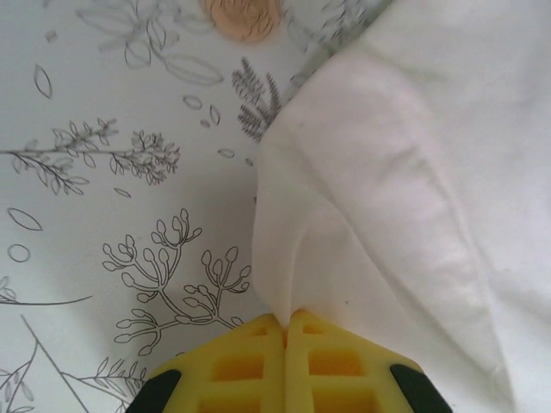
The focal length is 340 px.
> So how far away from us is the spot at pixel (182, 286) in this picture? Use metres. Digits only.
0.124
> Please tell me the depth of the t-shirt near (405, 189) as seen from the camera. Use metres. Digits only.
0.136
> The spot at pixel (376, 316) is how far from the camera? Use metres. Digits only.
0.135
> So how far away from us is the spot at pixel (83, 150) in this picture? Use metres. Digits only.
0.112
